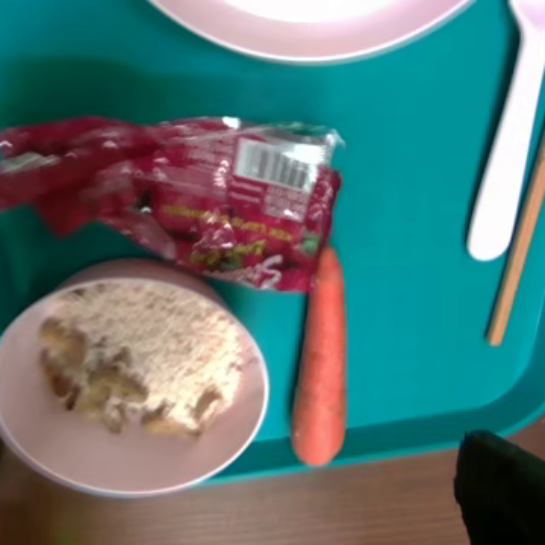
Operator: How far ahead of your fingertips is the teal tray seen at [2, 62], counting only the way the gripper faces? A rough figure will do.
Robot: approx. 14 centimetres
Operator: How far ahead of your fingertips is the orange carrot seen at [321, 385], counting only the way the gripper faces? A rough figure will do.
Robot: approx. 13 centimetres
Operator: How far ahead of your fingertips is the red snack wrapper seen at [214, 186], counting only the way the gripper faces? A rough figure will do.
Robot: approx. 13 centimetres
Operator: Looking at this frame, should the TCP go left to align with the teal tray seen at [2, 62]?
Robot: yes
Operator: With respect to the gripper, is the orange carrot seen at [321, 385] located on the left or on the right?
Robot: right
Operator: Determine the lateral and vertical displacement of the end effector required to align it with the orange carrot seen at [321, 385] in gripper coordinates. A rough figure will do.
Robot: right: 5 centimetres, then down: 9 centimetres
